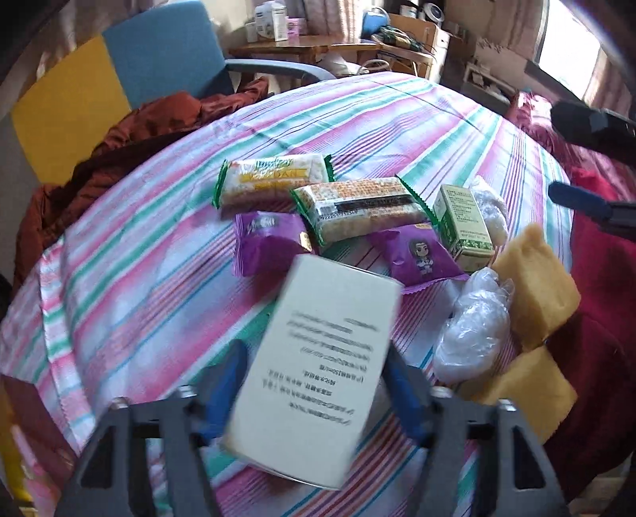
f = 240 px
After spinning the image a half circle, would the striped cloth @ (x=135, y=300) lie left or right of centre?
right

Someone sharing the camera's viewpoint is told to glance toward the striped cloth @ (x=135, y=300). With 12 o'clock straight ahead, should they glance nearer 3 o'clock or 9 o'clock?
9 o'clock

